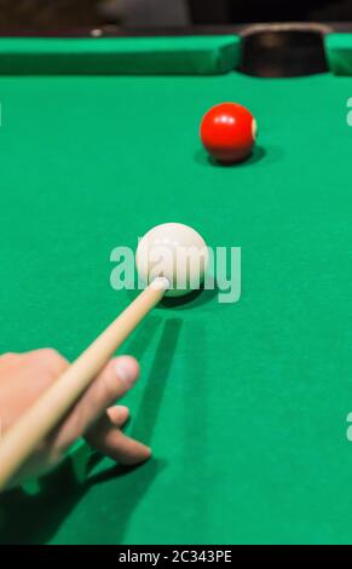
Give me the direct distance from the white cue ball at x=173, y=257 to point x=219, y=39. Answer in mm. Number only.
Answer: 512
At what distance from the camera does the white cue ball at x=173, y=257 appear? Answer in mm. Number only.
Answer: 833
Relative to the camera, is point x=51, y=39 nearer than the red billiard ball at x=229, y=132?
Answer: nope
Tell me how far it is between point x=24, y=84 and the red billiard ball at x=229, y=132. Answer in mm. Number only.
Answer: 358
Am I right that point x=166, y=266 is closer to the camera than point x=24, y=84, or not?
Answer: yep
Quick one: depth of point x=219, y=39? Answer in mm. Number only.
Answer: 1270
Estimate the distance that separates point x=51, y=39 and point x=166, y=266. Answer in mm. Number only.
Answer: 569
